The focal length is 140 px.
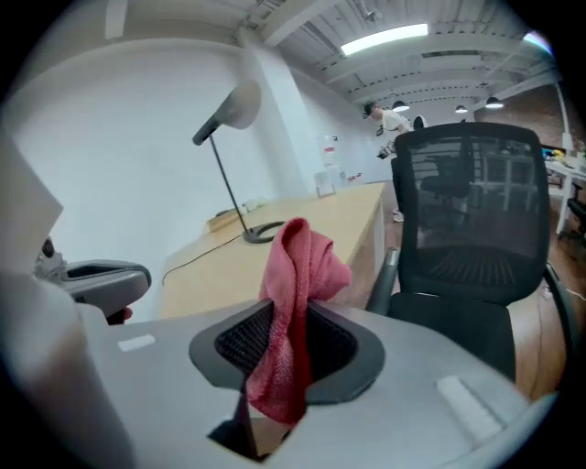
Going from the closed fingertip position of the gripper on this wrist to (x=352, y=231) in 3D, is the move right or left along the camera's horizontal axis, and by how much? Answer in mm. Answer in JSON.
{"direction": "right", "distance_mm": 165}

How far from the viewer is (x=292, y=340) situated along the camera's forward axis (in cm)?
8.6

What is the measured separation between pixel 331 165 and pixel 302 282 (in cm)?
207.3

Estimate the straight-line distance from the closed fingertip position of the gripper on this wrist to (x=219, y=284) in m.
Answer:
0.28

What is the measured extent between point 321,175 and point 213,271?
693mm

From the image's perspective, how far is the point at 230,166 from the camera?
105.2cm

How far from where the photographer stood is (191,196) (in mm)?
853

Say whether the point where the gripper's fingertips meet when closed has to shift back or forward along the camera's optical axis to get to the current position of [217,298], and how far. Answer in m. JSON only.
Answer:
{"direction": "forward", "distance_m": 0.160}

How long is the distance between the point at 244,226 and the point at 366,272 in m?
1.10

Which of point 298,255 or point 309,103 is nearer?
point 298,255

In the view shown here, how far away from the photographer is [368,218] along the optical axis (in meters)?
0.37

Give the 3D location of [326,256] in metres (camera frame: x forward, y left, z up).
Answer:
(0.101, -0.026, -0.018)

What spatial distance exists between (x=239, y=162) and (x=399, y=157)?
1182 mm

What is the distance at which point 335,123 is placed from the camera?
241.2 centimetres

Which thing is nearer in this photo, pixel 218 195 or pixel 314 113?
pixel 218 195

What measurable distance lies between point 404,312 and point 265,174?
1436 millimetres

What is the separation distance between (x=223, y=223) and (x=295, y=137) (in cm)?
107.0

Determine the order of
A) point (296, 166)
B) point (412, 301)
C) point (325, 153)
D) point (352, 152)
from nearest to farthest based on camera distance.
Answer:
point (412, 301) → point (296, 166) → point (325, 153) → point (352, 152)

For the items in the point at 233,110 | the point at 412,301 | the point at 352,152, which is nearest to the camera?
the point at 233,110

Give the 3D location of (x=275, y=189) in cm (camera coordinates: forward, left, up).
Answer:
(141.5, 17.3, 44.4)

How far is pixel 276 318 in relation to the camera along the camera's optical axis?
90 mm

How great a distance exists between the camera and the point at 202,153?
0.87 m

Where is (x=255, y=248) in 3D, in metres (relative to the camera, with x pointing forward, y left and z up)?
(0.433, 0.117, -0.055)

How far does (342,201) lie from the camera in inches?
22.60

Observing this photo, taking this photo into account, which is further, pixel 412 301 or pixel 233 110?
pixel 412 301

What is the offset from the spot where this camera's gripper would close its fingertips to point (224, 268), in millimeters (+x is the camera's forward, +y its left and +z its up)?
(270, 189, -57)

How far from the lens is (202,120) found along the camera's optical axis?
32.32 inches
